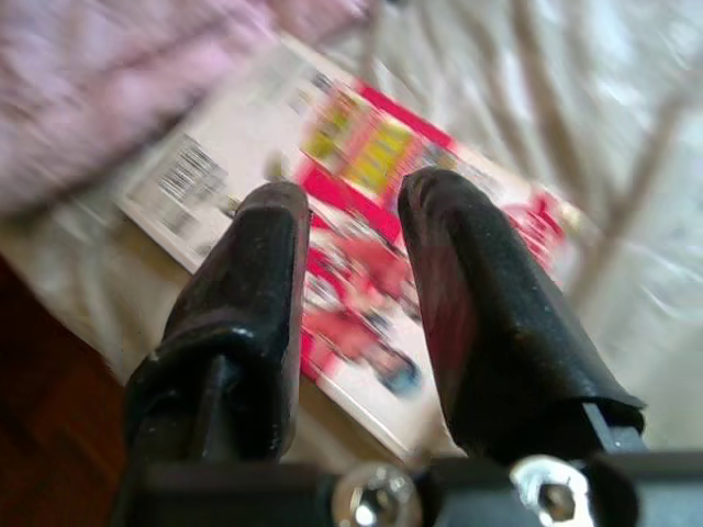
Between the surface at (x=544, y=259) and the surface at (x=289, y=76), the one closer to the camera is the surface at (x=544, y=259).
The distance between the lens and the packet located at (x=363, y=220) is 23 centimetres.
From where the picture was taken, the surface at (x=13, y=124) is about 26 centimetres away.
Of the surface at (x=317, y=362) and the surface at (x=29, y=38), the more remote from the camera is the surface at (x=29, y=38).
The surface at (x=212, y=212) sits 24 centimetres from the camera.
From the surface at (x=289, y=76) to the packet located at (x=363, y=220) it is 11 centimetres.
From the lens, the surface at (x=238, y=339) is about 7 centimetres away.
